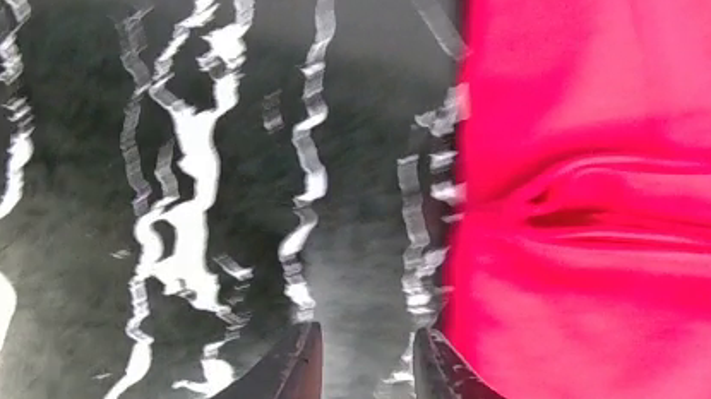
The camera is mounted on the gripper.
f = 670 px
Q: how far are the fingertips from the crimson fabric near (691, 9)? (in centimeters) Number only.

19.9

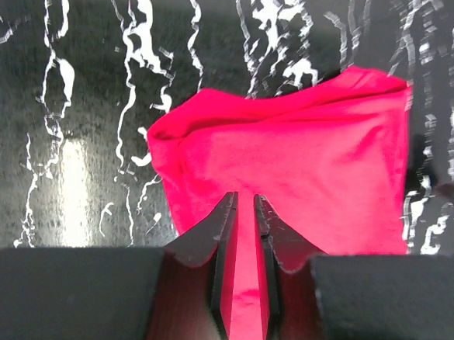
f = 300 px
Q: how far are the fingertips from the crimson fabric near (321, 149)? (in centimeters) Number only.

12.2

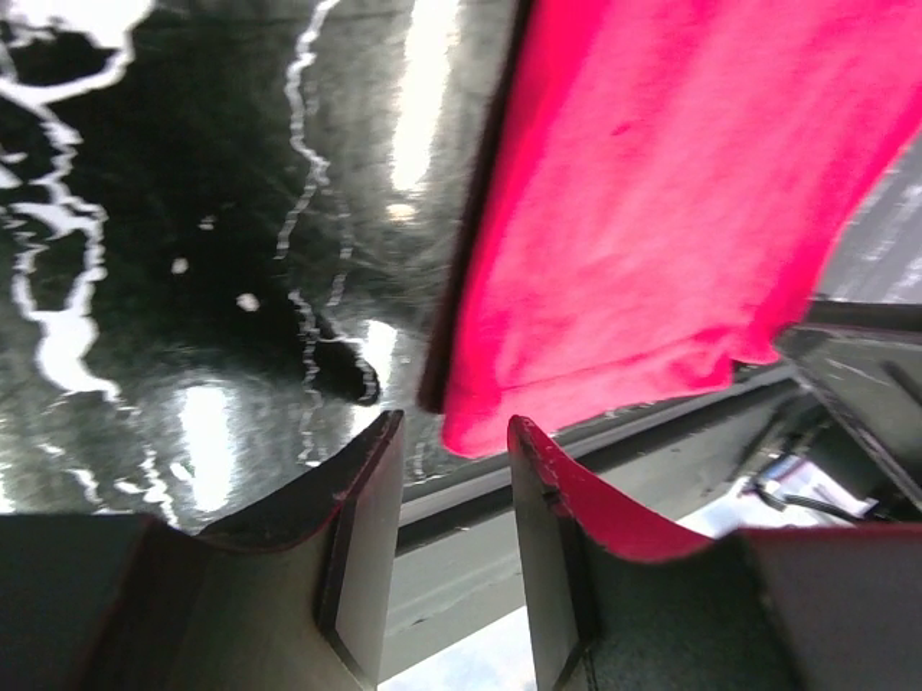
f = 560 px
Q: how far are the fingertips from the red cloth near (693, 150)? (in centimeters) Number only.

9.4

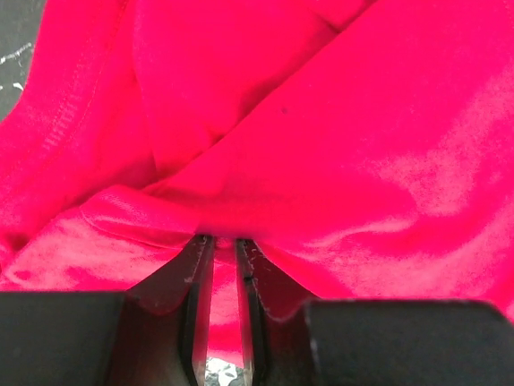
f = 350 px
Q: how far are the fingertips from the crimson fabric near (321, 117)? (in centimeters) Number only.

6.3

